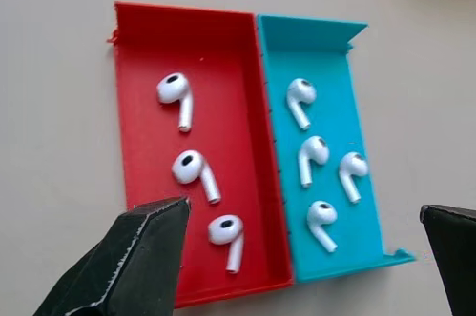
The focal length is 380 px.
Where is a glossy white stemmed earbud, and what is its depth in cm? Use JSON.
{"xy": [189, 166], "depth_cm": 19.3}
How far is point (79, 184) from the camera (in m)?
0.186
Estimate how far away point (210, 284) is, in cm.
19.3
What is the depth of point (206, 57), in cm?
22.1
